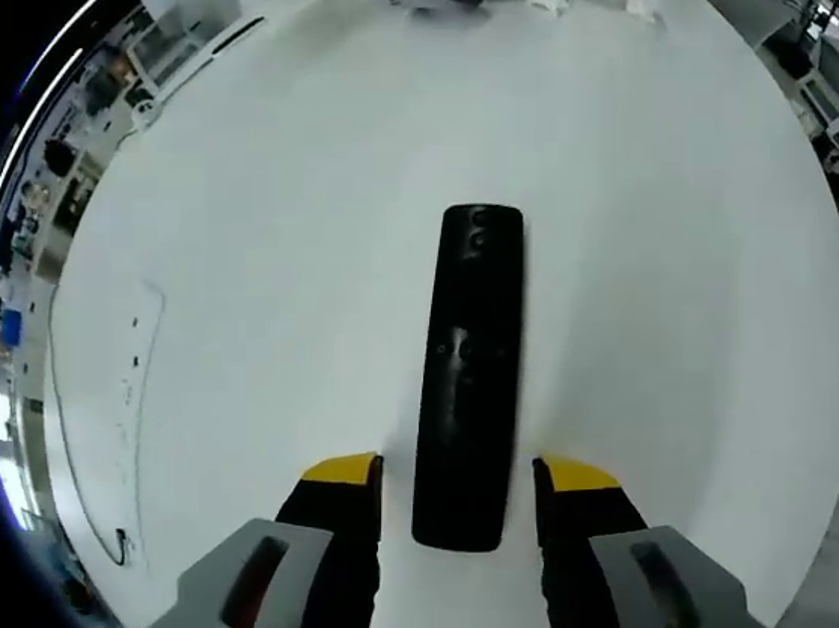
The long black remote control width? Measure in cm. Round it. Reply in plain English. Around 3 cm, I'd say.
